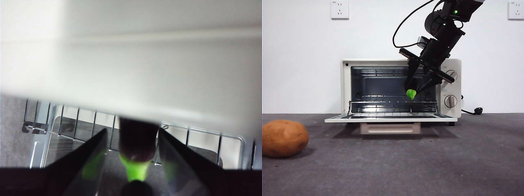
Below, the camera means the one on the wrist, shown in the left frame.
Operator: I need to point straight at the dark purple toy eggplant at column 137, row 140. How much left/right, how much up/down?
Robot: Right: 0.2 centimetres, down: 0.9 centimetres
